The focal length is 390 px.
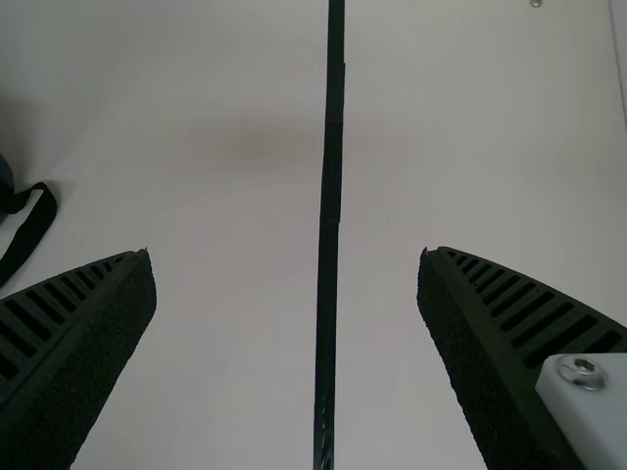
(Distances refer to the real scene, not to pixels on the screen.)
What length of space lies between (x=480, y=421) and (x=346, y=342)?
28.3cm

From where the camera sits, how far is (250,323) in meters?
0.352

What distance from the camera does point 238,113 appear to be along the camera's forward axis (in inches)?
15.71

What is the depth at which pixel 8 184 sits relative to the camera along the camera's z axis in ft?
1.200

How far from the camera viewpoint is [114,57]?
412 mm

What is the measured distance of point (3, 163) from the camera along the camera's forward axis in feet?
1.166

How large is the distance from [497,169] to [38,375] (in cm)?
41.1

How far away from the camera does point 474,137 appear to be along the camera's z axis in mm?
399

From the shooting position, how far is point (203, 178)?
382mm

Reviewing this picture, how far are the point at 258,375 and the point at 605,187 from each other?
1.289 ft

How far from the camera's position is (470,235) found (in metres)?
0.376

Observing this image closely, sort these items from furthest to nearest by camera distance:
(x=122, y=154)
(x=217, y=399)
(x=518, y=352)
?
1. (x=122, y=154)
2. (x=217, y=399)
3. (x=518, y=352)

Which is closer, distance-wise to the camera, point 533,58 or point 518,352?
point 518,352

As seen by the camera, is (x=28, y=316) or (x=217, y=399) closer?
(x=28, y=316)

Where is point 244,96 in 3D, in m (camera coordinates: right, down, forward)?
(-0.073, -0.145, 0.403)

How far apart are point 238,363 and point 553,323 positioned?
30.7 cm

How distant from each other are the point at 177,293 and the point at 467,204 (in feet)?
0.963

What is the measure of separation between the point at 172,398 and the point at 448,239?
11.53 inches

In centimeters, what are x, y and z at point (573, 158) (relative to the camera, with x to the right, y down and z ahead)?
(27.0, -8.0, 39.6)

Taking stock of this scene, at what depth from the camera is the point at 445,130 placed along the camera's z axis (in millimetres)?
399

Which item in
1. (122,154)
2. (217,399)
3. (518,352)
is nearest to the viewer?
(518,352)

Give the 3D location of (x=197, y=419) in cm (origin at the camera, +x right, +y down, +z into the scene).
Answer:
(-10.2, 16.2, 33.3)

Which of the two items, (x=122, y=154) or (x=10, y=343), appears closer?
(x=10, y=343)
